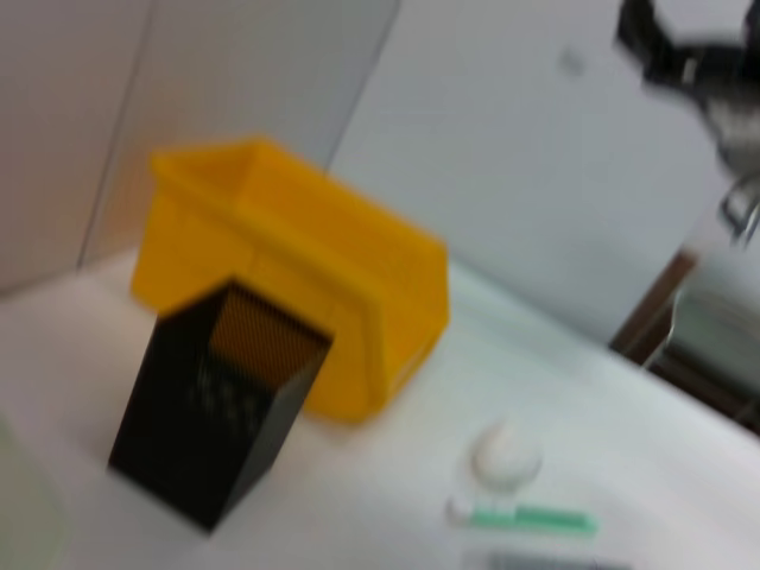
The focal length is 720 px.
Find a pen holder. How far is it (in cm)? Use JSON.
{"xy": [207, 428], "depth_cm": 36.6}
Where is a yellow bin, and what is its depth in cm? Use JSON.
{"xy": [202, 238], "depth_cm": 48.1}
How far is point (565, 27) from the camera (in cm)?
72.8
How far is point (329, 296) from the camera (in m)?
0.459
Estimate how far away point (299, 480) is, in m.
0.453
